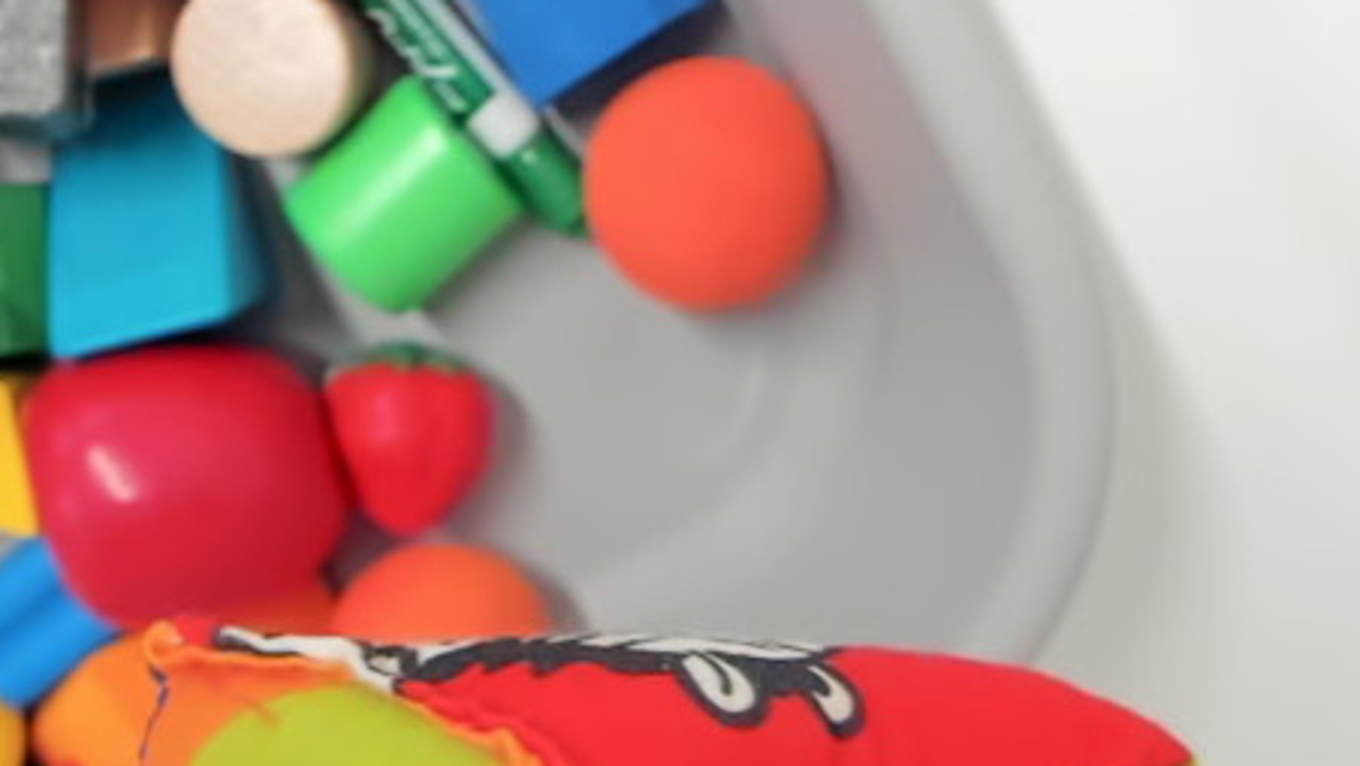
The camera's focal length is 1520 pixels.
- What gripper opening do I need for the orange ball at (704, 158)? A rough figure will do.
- 0.06 metres
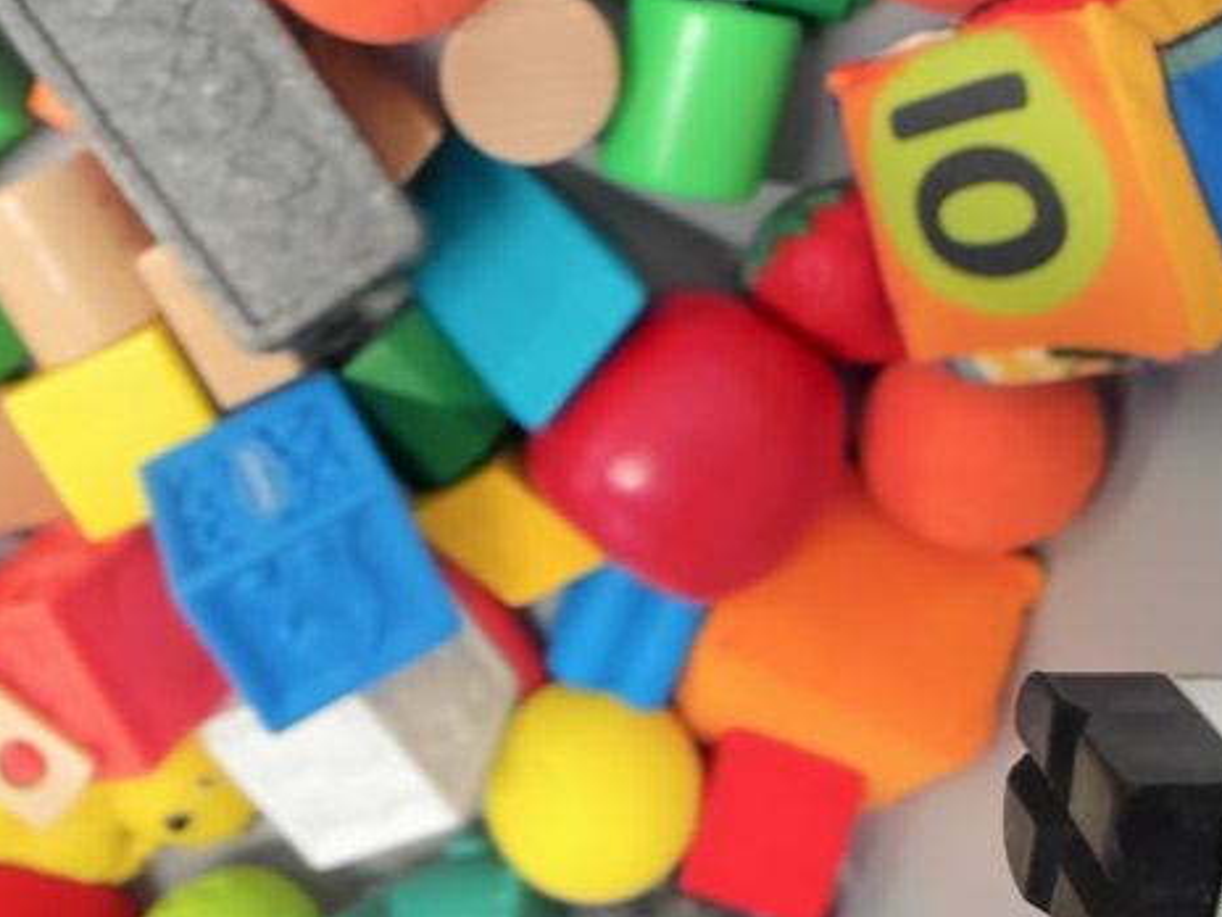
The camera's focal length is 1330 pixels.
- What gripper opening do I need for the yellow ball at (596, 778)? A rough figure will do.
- 0.06 metres
